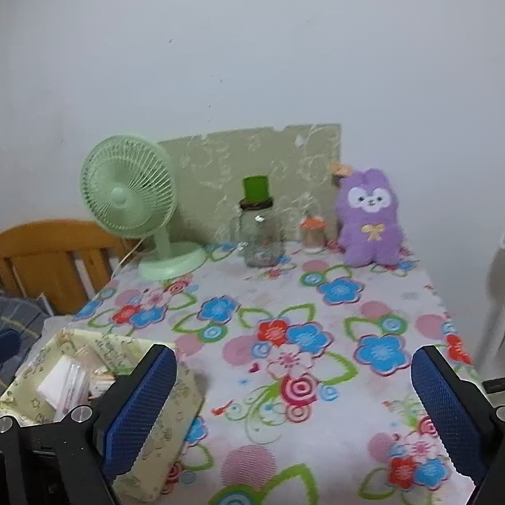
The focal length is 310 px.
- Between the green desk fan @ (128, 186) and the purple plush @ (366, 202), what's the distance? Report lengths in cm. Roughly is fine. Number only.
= 47
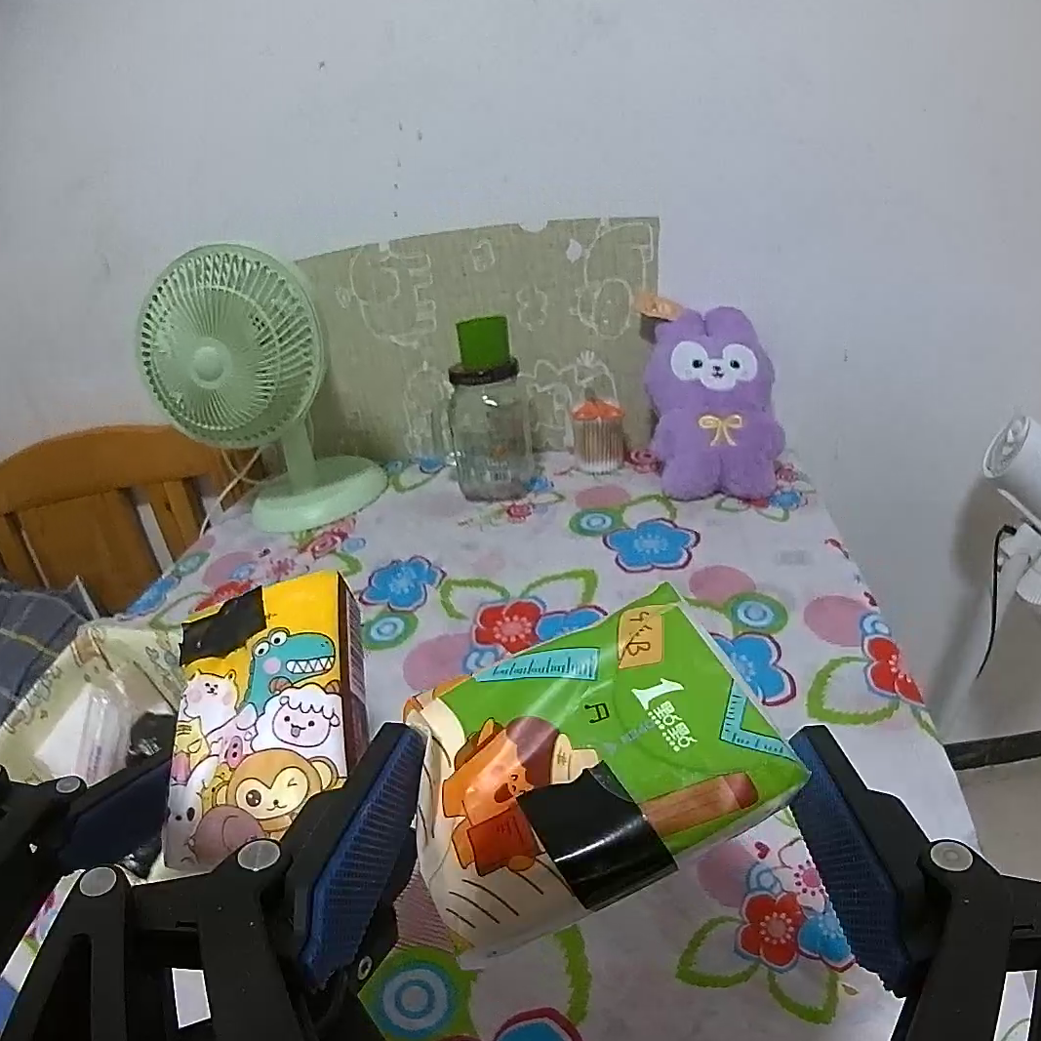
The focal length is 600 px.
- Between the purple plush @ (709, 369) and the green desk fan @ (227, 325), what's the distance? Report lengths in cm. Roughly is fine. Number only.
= 47
